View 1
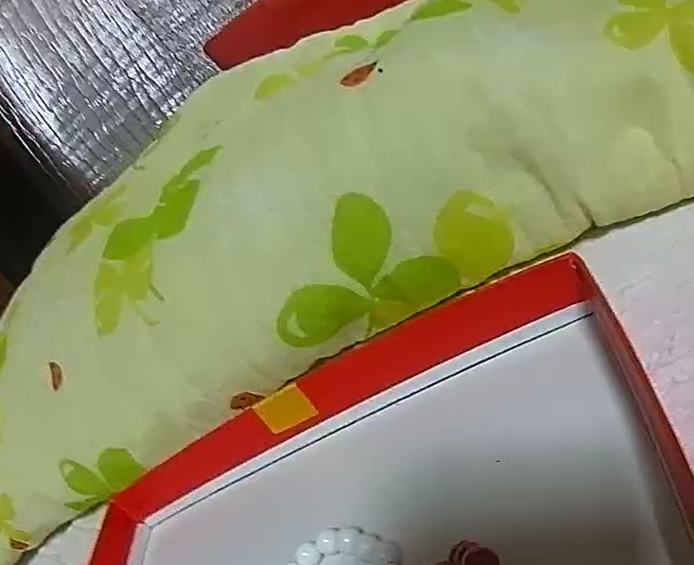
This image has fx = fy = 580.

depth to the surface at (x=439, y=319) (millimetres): 223
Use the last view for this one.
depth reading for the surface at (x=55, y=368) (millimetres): 351
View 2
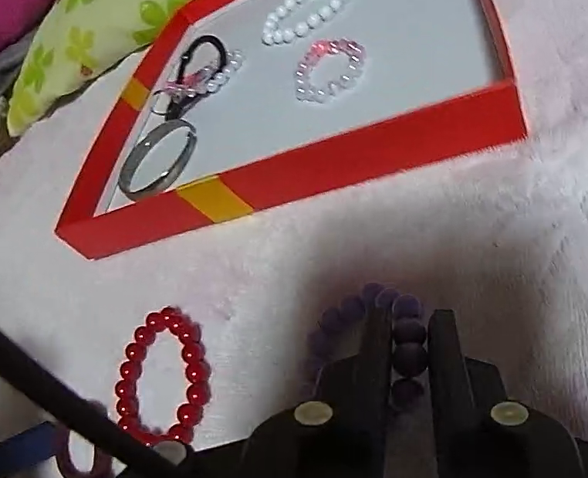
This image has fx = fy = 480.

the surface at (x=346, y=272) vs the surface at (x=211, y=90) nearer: surface at (x=346, y=272)
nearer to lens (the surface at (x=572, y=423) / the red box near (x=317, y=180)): surface at (x=572, y=423)
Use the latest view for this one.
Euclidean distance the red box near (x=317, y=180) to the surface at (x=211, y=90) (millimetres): 150
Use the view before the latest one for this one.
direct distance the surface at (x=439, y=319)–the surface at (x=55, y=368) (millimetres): 266
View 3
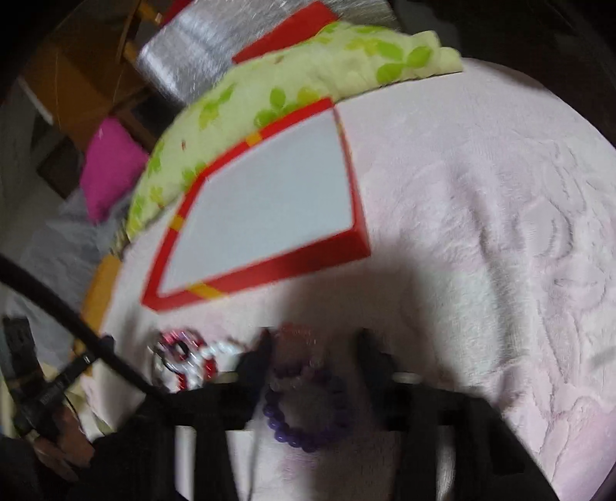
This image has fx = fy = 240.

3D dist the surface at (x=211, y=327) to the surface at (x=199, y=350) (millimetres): 25
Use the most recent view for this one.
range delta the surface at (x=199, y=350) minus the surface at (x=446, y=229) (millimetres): 38
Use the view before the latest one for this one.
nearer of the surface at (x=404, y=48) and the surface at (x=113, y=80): surface at (x=404, y=48)
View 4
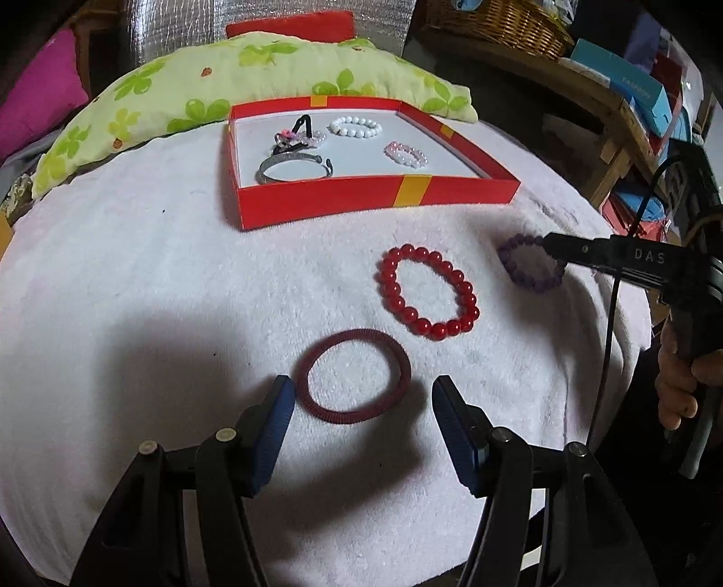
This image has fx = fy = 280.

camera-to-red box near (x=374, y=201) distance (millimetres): 192
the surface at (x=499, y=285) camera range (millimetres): 178
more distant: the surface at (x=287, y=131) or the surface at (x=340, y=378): surface at (x=287, y=131)
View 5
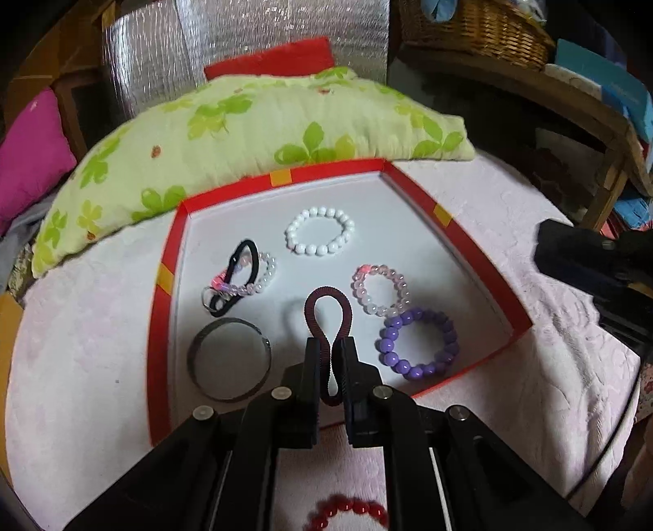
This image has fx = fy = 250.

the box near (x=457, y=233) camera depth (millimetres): 209
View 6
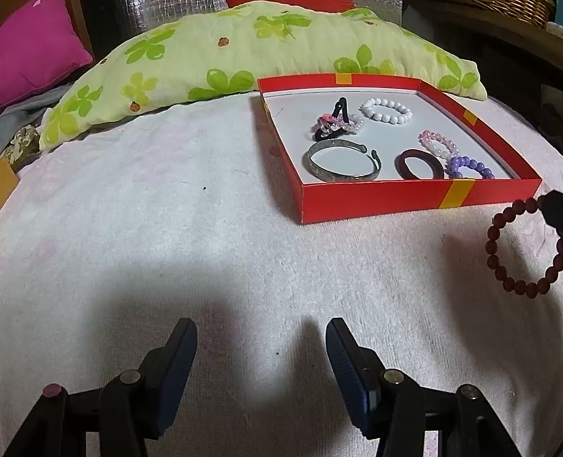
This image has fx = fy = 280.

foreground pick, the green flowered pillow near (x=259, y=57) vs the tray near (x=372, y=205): tray
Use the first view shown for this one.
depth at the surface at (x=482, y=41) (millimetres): 253
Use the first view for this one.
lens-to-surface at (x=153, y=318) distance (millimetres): 310
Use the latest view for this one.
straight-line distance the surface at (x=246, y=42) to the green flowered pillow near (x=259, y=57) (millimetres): 37
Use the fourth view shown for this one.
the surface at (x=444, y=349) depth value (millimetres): 143
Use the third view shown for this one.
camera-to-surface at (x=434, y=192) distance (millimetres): 154
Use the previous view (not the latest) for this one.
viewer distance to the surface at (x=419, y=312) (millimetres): 173
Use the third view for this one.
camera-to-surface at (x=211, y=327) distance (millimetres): 192
